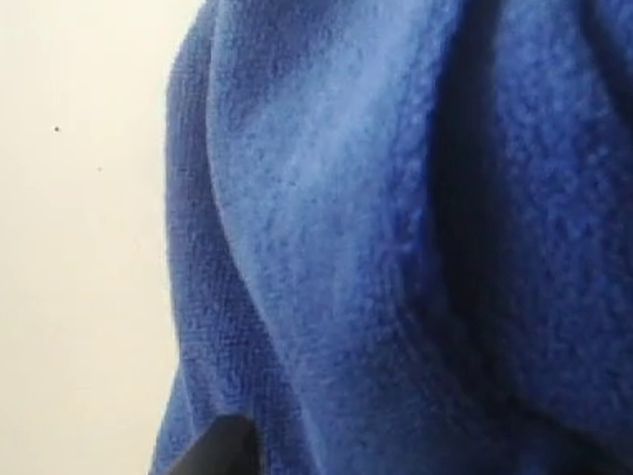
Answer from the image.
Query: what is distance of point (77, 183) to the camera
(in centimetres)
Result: I'd estimate 26.6 cm.
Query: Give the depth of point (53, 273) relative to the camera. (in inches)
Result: 11.3 in or so.
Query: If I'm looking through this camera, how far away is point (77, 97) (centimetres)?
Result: I'd say 25.8 cm.
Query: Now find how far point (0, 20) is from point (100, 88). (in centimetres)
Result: 6.3 cm
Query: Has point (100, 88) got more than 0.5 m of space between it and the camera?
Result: no
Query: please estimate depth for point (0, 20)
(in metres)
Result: Close to 0.285 m.
